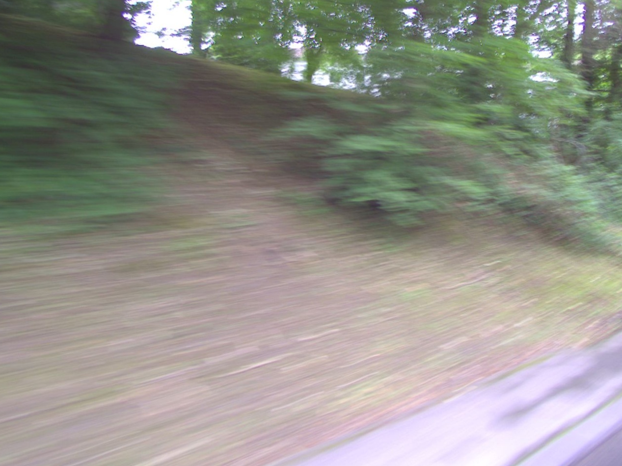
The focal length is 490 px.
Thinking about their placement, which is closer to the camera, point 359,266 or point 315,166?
point 359,266

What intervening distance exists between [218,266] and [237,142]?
2.78 metres

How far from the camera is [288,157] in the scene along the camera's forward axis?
7267 millimetres

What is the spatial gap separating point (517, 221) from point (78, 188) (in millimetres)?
7681

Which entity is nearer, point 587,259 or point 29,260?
point 29,260

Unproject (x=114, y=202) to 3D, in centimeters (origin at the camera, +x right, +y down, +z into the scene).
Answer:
(-172, -26, 432)

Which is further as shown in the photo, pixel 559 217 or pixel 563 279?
pixel 559 217

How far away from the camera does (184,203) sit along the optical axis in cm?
515

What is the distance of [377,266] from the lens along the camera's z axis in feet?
19.2

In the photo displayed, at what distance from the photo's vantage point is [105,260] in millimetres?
4147

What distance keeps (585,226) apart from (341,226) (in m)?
5.59

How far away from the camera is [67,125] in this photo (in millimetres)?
5398

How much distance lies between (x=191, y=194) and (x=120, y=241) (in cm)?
121

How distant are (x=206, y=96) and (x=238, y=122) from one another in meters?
0.76

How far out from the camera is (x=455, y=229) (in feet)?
25.2

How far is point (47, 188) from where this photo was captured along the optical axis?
14.4 ft

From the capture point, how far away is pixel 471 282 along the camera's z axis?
6267 millimetres

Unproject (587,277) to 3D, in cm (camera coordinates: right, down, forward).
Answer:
(442, 69, 768)

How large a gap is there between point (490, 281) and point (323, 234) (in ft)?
8.15

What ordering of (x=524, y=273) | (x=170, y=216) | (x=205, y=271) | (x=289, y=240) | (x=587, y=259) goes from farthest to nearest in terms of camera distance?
1. (x=587, y=259)
2. (x=524, y=273)
3. (x=289, y=240)
4. (x=170, y=216)
5. (x=205, y=271)

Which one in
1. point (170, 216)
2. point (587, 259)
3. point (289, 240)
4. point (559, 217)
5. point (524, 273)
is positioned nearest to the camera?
point (170, 216)

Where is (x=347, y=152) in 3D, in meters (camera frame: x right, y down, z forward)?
(0.52, -1.11, 6.90)

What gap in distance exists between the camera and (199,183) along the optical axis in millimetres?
5636
